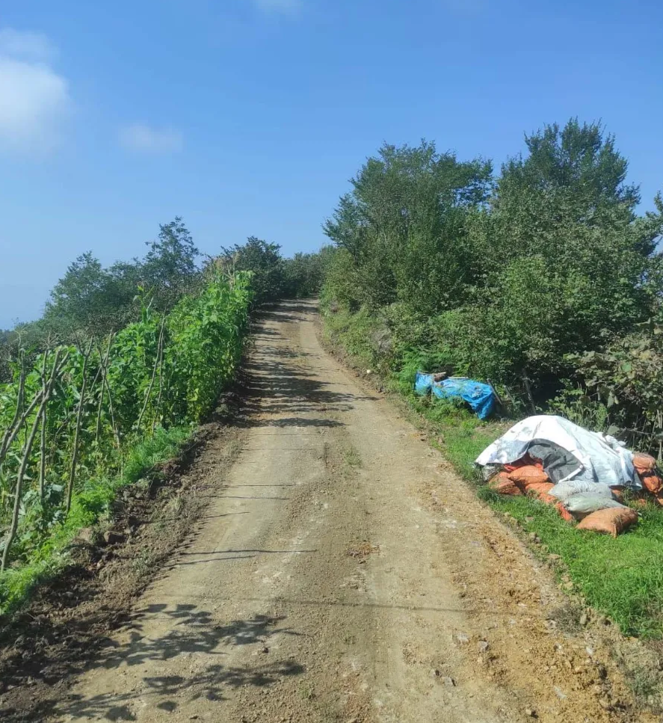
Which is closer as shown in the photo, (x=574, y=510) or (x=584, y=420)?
(x=574, y=510)

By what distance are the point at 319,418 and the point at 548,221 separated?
11.8 metres

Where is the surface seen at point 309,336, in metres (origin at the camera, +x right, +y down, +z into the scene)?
(-1.14, -1.34, 28.91)

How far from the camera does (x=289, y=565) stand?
599 centimetres

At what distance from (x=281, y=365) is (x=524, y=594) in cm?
1531

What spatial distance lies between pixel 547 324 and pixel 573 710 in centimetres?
1086

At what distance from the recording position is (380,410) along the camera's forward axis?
555 inches

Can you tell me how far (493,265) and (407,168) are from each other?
56.5 ft

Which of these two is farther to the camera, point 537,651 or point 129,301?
point 129,301

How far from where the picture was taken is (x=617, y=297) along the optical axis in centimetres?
1501

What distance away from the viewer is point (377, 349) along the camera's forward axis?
64.8 ft

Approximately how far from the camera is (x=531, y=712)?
156 inches

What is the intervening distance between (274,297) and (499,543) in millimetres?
37751

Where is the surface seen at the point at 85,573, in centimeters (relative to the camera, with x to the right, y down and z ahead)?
(-255, 220, 570)

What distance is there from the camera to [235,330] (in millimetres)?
14710

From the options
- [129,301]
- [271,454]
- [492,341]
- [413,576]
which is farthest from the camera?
[129,301]

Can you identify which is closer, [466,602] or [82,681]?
[82,681]

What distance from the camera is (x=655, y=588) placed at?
5298mm

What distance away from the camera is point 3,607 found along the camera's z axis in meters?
5.02

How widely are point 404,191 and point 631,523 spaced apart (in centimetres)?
2677

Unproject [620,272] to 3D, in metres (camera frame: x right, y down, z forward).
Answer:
(8.48, -2.61, 16.09)

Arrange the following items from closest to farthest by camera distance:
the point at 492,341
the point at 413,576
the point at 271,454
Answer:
the point at 413,576 → the point at 271,454 → the point at 492,341

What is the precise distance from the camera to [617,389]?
1035 cm
